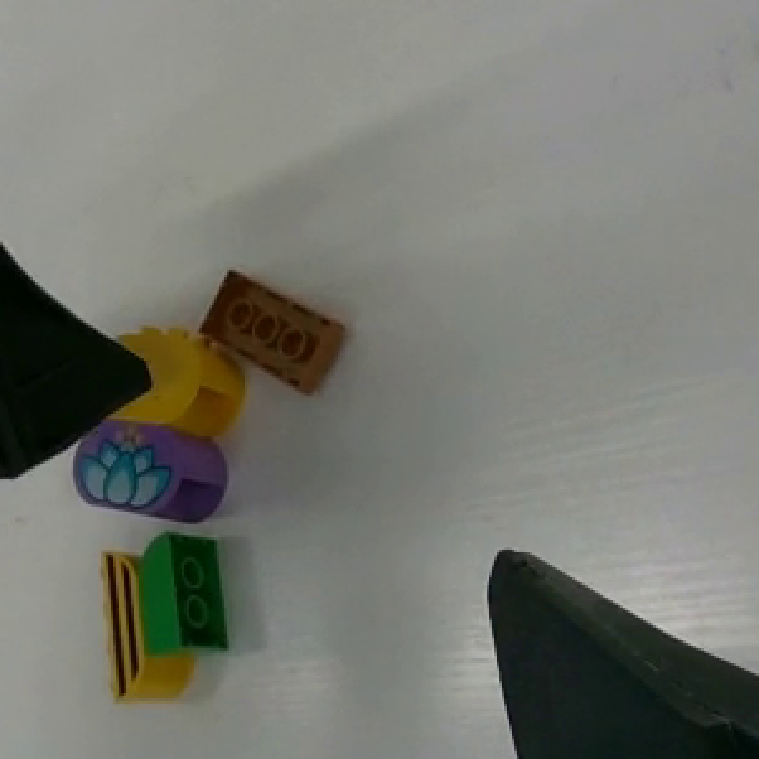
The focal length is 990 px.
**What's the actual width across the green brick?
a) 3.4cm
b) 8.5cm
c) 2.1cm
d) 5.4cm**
a

